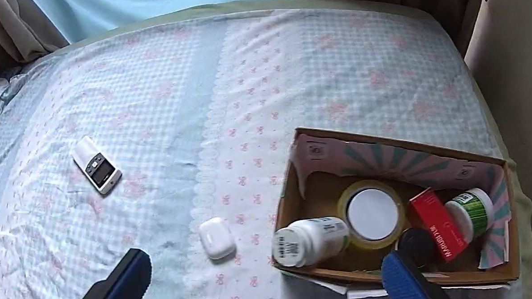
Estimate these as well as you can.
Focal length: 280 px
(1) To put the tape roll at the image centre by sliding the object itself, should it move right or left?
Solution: left
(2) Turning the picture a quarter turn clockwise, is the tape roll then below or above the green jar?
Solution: above
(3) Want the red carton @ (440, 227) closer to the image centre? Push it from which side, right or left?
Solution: right
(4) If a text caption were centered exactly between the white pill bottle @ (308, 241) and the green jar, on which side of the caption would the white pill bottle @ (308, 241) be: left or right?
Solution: left
